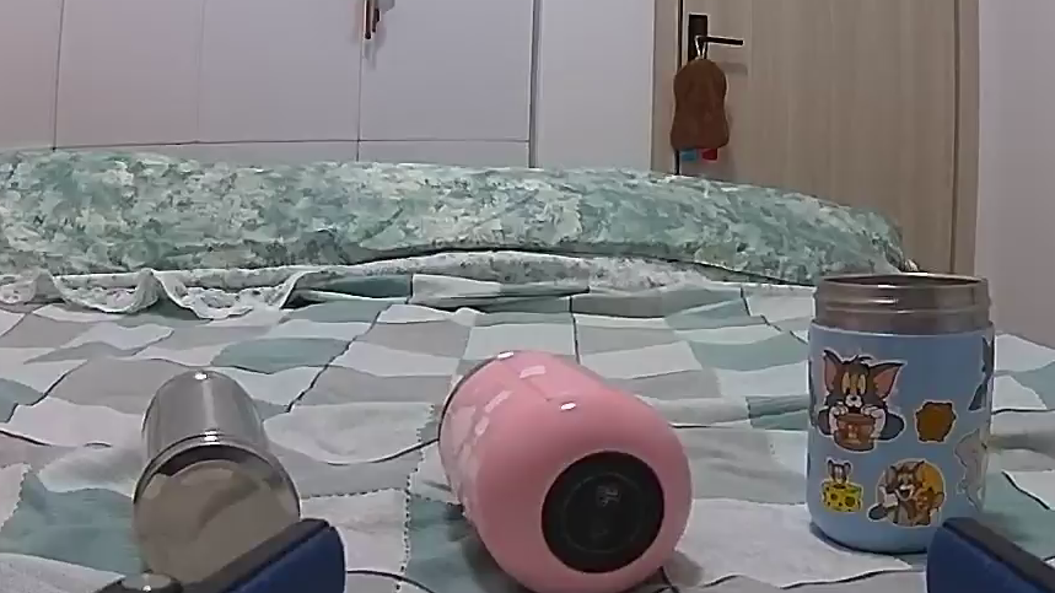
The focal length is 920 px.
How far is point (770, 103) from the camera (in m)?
2.326
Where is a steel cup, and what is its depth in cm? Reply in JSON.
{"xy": [208, 488], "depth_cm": 29.5}
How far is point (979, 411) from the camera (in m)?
0.360
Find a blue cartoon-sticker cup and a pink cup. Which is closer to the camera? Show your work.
Blue cartoon-sticker cup: pixel (899, 419), depth ≈ 35.2 cm
Pink cup: pixel (568, 480), depth ≈ 30.8 cm
Comparison: 30.8 < 35.2
Answer: pink cup
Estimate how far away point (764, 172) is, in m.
2.343
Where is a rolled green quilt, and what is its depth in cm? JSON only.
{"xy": [324, 213], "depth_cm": 108.0}
